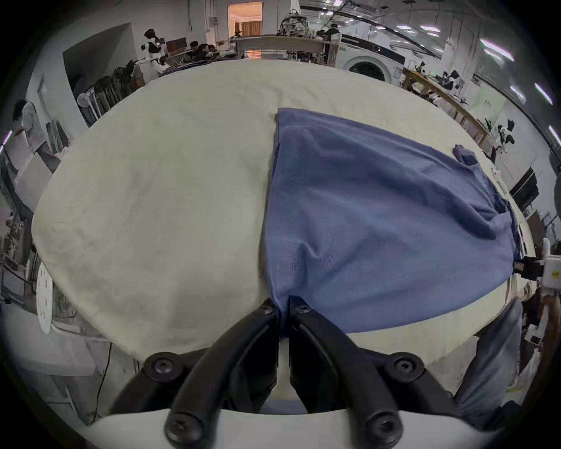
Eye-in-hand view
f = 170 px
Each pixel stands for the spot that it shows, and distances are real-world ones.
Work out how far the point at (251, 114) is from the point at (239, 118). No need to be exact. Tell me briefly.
I'd say 2 centimetres.
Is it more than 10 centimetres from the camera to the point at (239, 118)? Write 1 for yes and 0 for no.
1
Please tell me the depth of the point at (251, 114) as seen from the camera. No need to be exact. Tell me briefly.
Maybe 21 centimetres.
